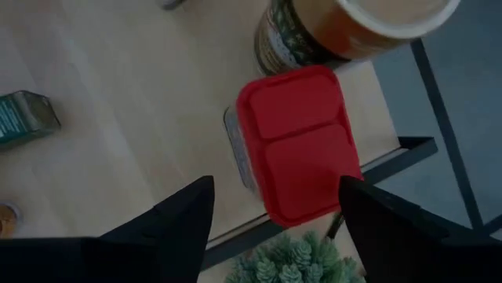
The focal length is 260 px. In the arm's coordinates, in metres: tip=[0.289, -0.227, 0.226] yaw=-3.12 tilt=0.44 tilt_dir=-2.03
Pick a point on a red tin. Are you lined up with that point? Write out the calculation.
Red tin: pixel (298, 145)
Going straight down, the gripper lands at: (277, 186)
Offset right in the picture ≈ 0.007 m
Offset up in the picture ≈ 0.018 m
Picture right, in the arm's axes = (cos(yaw), sin(yaw)) = (cos(-3.12), sin(-3.12)) = (-1.000, -0.022)
Picture up, in the arm's axes = (-sin(yaw), cos(yaw)) = (0.022, -1.000)
Move = offset right × picture right + offset up × picture up = 0.007 × (-1.000, -0.022) + 0.018 × (0.022, -1.000) = (-0.007, -0.018) m
Goal = tip + move = (0.289, -0.227) + (-0.007, -0.018) = (0.282, -0.245) m
Length of the move = √((-0.007)² + (-0.018)²) = 0.019 m
Lined up (within 0.02 m)? 0.019 < 0.02, so yes
